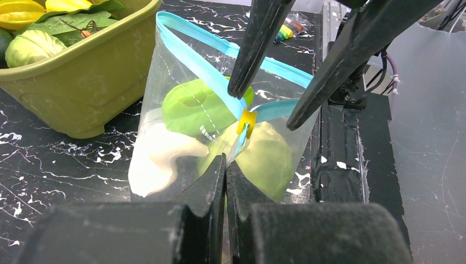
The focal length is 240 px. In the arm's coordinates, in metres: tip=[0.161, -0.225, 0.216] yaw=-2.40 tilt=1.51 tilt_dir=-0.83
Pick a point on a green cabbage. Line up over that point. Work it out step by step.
Green cabbage: pixel (34, 45)
Spot straight below the gripper: (223, 241)
Error right in the picture: about -0.329 m
Error up in the picture: about 0.284 m
Picture right, in the arm's axes = (cos(yaw), sin(yaw)) = (cos(-2.40), sin(-2.40)) = (-0.737, -0.675)
Picture up, in the arm's axes = (-sin(yaw), cos(yaw)) = (0.675, -0.737)
Move = error right * picture right + error up * picture up = -0.329 * (-0.737, -0.675) + 0.284 * (0.675, -0.737) = (0.434, 0.013) m
Goal = tip + move = (0.161, -0.225) + (0.434, 0.013) = (0.595, -0.212) m
Length of the move = sqrt(0.434^2 + 0.013^2) = 0.434 m
Lined up before the move (within 0.02 m)? 0.434 >= 0.02, so no
